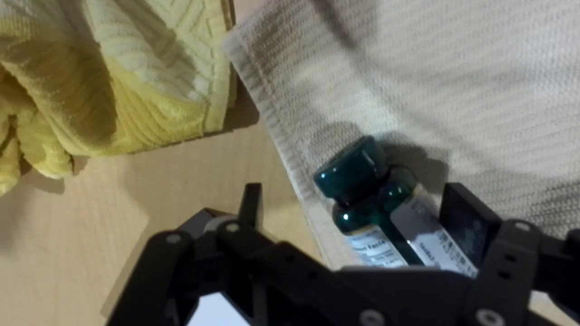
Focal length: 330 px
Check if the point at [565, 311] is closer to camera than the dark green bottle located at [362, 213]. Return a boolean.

true

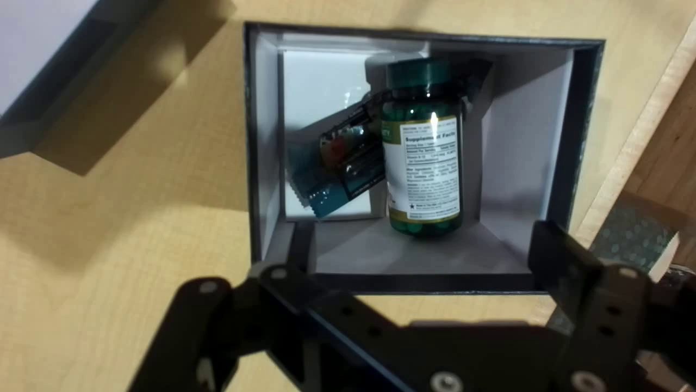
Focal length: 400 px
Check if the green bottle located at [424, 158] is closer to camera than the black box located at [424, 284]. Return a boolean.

false

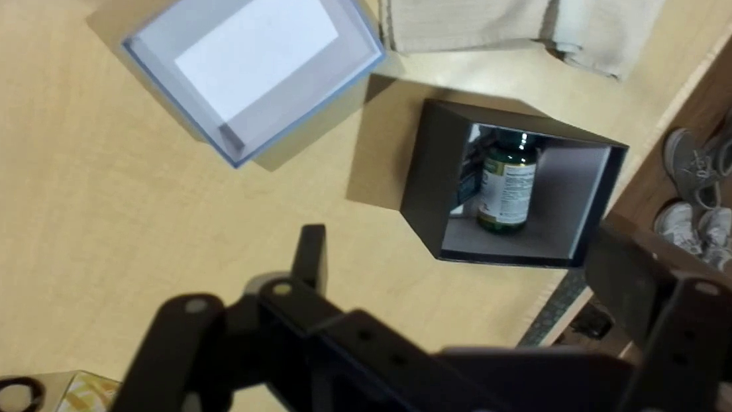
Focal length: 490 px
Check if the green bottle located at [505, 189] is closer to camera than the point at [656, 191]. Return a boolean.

true

